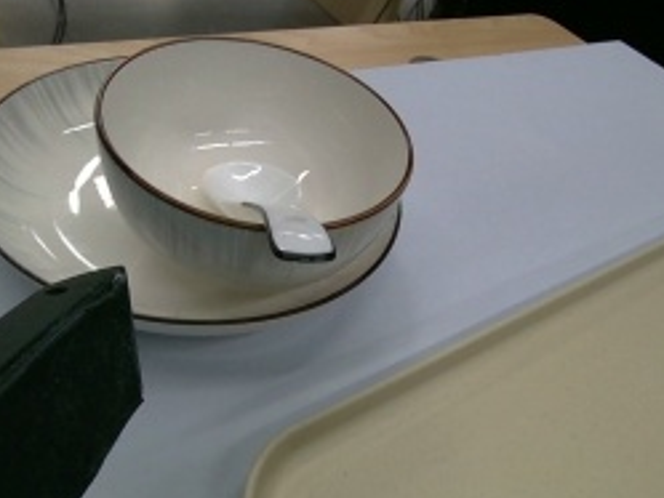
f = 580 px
Suppose a toy car drives from the beige tray near x=537, y=470 straight to the photo's left side. Does it have to cross the middle of the photo?
Yes.
Would the right arm have the shorter reach to the bowl near x=212, y=102, if arms stood at the photo's left and right edges?
No.
Which way does the bowl near x=212, y=102 travel if it's shoved inward, toward the photo's middle, left or right?
Right.
